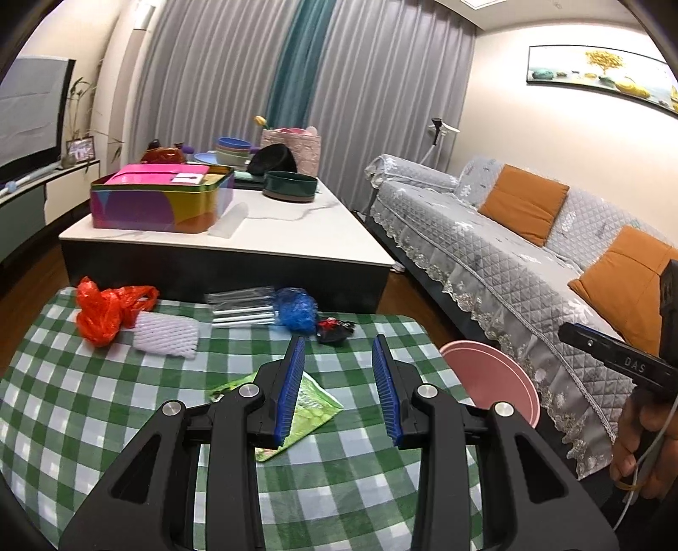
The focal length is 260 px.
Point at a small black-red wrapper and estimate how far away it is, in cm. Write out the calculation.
Position in the image: (334, 330)
Edges: (317, 330), (354, 330)
Size in pixels = 354 - 317 = 37 px
True size ≈ 5.2 cm
Depth = focal length * true size / size in pixels = 260 * 5.2 / 37 = 36.5 cm
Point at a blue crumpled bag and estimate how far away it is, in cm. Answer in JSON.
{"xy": [296, 309], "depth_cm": 35.6}
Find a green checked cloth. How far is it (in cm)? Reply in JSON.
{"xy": [360, 479], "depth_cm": 19.7}
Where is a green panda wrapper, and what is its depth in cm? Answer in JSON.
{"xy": [312, 409], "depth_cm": 25.7}
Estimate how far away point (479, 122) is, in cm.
175.1
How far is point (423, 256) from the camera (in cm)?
116.6
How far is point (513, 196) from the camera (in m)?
1.223
